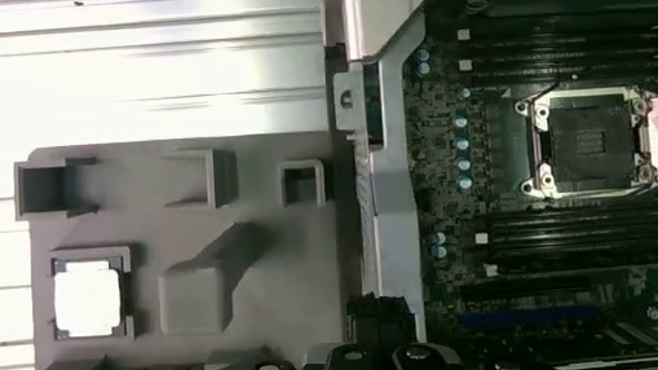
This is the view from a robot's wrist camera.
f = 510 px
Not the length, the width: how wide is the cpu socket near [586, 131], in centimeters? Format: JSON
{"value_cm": 8.2}

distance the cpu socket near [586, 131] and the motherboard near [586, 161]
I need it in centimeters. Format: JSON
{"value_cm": 2.1}

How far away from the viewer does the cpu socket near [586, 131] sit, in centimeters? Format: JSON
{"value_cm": 35.4}

